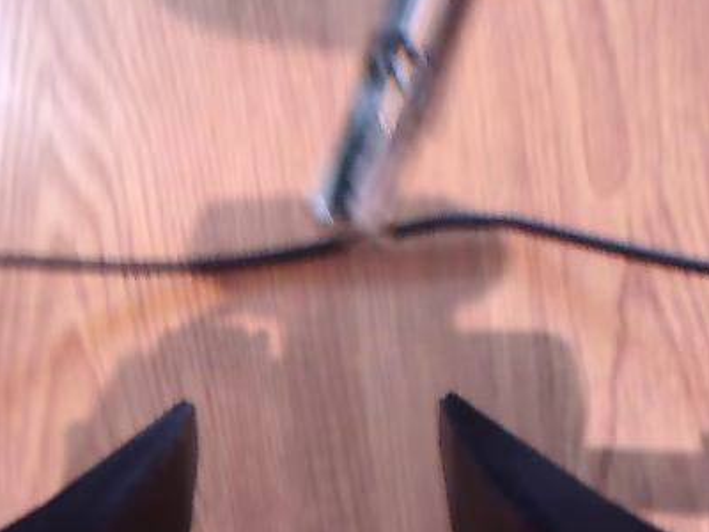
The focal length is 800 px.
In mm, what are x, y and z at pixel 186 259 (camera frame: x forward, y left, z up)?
(269, 57, 2)

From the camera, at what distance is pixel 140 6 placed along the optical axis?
0.945ft

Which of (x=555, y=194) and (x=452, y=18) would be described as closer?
(x=452, y=18)

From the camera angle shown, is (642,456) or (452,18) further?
(642,456)

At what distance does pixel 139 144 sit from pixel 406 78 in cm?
15.3

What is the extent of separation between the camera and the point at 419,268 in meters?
0.246

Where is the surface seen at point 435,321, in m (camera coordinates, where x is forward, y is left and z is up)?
(0.242, -0.024, -0.017)

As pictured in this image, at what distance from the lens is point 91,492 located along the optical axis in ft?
0.319

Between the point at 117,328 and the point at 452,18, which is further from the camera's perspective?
the point at 117,328

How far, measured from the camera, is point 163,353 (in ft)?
0.877

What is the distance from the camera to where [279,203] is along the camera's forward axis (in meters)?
0.262

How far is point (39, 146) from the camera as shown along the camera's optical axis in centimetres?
29.3

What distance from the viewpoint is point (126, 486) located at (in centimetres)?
9.9

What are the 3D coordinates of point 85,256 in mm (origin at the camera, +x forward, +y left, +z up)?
(281, 96, 3)

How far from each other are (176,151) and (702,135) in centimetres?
16.5

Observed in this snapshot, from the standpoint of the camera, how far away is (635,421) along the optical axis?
0.734 feet

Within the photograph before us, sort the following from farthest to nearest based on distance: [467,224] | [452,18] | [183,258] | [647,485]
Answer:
[183,258] → [467,224] → [647,485] → [452,18]

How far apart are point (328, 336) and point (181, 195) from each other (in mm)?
73

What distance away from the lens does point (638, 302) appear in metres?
0.227

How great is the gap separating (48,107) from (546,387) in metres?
0.203

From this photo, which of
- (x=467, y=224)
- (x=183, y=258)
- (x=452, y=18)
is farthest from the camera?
(x=183, y=258)

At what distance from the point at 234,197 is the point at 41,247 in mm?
79

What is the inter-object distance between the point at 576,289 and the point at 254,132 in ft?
0.378
